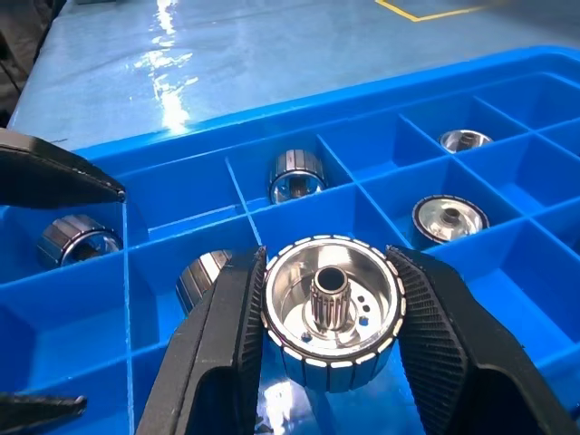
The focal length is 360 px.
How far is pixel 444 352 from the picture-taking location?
66mm

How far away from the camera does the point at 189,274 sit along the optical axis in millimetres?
146

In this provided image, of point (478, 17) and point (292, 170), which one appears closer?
point (292, 170)

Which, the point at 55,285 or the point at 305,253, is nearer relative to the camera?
the point at 305,253

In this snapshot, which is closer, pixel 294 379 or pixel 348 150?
pixel 294 379

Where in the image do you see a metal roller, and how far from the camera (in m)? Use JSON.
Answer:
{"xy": [333, 313], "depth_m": 0.081}

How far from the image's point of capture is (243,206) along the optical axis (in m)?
0.163

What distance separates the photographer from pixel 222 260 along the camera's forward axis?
0.488 feet

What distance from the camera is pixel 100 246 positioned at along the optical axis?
0.540ft

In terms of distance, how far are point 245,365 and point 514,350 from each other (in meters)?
0.047

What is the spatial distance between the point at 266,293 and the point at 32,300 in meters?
0.119

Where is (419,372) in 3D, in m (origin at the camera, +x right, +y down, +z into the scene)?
(0.029, 0.034, 0.078)

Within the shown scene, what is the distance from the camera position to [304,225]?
0.174m

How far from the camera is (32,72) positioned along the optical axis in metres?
0.422

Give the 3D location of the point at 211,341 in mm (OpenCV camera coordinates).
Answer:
(-13, 22, 64)

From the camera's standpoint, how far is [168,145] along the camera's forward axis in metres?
0.173

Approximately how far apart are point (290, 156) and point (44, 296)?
130 mm

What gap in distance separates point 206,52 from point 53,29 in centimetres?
29.7
